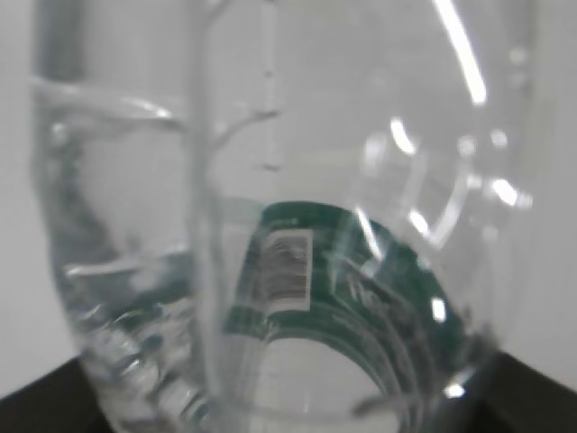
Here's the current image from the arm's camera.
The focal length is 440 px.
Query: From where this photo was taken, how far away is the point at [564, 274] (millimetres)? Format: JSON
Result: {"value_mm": 255}
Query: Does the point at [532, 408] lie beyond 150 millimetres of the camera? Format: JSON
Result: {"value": false}
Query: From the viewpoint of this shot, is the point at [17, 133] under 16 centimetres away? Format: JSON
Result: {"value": false}
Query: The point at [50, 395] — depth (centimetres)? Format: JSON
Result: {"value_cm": 6.7}
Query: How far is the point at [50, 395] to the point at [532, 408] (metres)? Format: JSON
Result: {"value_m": 0.071}
